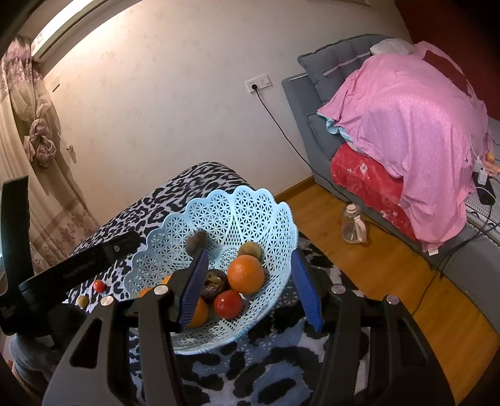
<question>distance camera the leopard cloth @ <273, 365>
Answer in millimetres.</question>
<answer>Roughly 111 mm</answer>
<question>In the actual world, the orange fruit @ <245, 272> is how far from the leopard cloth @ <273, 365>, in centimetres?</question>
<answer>Roughly 9.0 cm</answer>
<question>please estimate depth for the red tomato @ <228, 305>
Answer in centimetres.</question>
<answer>Roughly 15.9 cm</answer>
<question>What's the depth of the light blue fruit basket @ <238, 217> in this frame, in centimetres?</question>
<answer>Roughly 25.9 cm</answer>
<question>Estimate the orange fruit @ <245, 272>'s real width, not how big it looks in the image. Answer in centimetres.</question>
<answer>Roughly 3.5 cm</answer>
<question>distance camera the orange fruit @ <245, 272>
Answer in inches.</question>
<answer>Roughly 6.7 in</answer>
